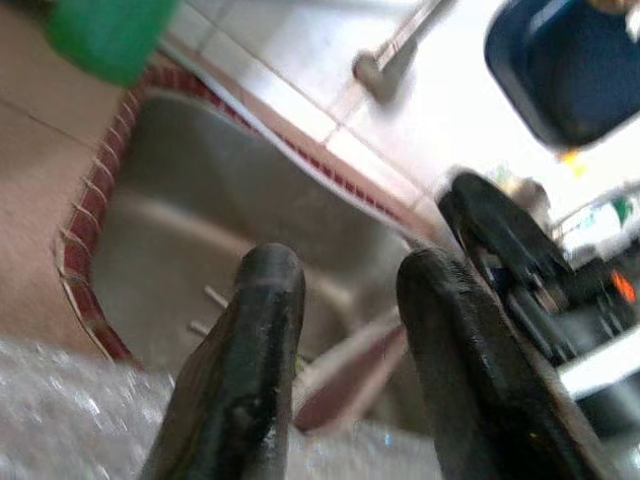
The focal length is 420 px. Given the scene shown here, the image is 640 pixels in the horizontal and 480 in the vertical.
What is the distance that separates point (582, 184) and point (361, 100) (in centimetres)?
41.6

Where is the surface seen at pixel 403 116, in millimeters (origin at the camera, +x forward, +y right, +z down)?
(530, 107, -161)

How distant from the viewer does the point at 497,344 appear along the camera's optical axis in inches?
2.50

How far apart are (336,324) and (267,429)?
49.6cm

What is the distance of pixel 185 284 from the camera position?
409 mm

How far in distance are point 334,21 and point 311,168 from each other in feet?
0.524

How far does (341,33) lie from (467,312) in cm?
44.6

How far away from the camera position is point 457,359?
0.066m

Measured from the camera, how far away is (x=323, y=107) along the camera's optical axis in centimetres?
49.9

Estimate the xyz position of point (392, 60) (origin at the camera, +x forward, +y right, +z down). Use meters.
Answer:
(0.460, 0.081, -0.203)

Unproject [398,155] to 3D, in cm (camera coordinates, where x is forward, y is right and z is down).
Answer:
(56.9, 10.8, -11.7)

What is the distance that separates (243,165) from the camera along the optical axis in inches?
16.94

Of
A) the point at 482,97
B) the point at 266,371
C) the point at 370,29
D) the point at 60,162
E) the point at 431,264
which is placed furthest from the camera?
the point at 482,97

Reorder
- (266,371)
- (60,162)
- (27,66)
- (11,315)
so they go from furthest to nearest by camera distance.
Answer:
(27,66) > (60,162) > (11,315) > (266,371)

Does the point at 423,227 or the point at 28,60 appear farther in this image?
the point at 423,227

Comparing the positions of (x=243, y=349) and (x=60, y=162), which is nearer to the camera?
(x=243, y=349)

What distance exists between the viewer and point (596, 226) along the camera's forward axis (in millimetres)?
661

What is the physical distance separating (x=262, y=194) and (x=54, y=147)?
268mm

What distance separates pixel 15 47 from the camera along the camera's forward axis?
0.229 m

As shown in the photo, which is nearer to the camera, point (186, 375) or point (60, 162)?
point (186, 375)

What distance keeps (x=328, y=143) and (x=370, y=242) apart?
0.140 metres

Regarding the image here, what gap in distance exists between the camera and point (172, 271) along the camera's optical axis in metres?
0.409

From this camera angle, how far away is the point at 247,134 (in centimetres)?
41.0
